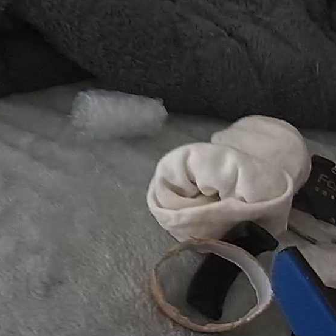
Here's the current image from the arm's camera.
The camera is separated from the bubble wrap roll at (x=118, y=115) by 243 mm.
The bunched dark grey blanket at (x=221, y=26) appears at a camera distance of 310 mm.
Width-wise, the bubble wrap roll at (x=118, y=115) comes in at 31 mm.
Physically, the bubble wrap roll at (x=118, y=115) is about 66 mm in length.
